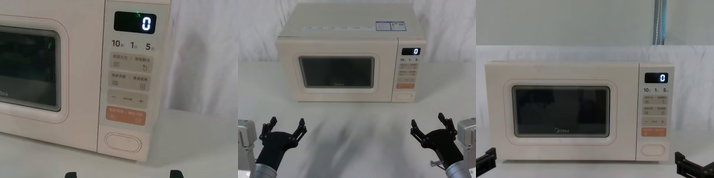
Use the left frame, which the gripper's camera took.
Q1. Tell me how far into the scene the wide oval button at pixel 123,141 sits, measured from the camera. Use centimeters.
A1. 36.0 cm

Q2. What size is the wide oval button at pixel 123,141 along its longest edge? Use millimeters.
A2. 58 mm

